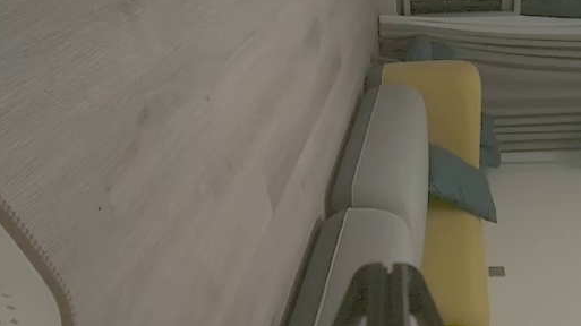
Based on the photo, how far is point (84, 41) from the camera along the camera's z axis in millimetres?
857

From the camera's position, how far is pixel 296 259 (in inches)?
72.41

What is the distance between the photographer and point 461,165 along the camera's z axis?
3258 millimetres

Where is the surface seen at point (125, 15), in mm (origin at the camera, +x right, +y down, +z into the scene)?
(-253, -229, 955)

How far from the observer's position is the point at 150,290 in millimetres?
984

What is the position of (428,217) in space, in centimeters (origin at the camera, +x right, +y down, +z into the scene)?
(75.1, 29.8, 297.8)

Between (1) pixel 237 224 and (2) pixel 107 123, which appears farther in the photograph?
(1) pixel 237 224

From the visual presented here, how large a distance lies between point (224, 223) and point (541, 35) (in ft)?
11.31

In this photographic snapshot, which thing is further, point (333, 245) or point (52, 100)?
point (333, 245)

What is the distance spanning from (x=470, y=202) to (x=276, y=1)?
5.845 feet

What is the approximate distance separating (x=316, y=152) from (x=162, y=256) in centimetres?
119.0

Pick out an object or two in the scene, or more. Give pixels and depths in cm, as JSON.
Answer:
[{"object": "teal cushion", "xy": [461, 187], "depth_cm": 307.9}, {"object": "yellow sofa", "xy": [453, 104], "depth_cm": 326.4}]

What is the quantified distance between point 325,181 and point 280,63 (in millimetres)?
664

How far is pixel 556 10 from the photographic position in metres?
4.29

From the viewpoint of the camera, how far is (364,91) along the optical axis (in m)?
3.32

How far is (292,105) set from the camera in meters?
1.87

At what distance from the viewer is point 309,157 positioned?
204.8cm

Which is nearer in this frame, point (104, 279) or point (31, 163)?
point (31, 163)
